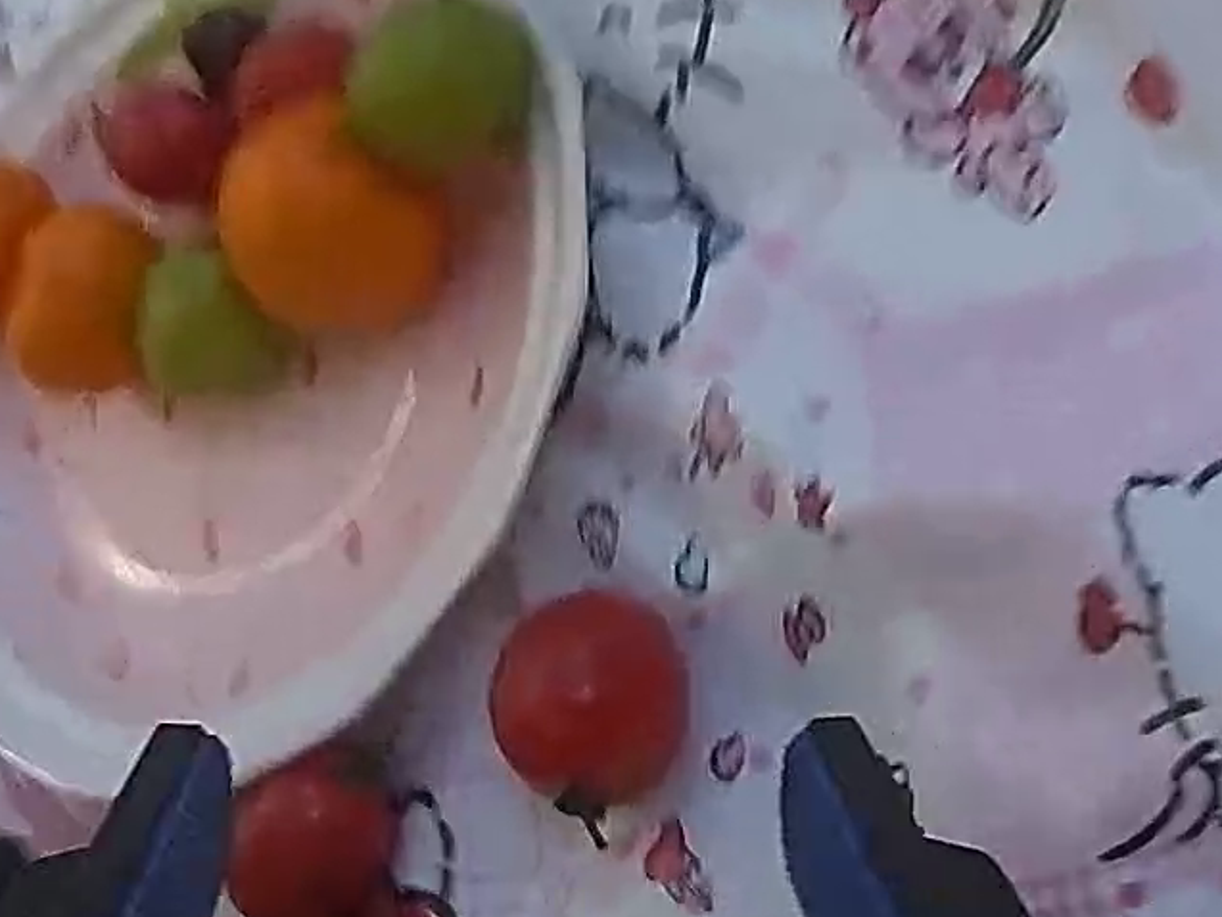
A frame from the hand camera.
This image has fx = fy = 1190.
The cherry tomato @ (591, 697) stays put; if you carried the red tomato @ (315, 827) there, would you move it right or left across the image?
Right
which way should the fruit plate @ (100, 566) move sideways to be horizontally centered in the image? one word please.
Right
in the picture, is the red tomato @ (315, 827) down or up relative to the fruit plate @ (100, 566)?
Down
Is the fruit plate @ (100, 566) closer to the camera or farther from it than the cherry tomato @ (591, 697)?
Farther
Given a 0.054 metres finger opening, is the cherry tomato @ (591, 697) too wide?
No
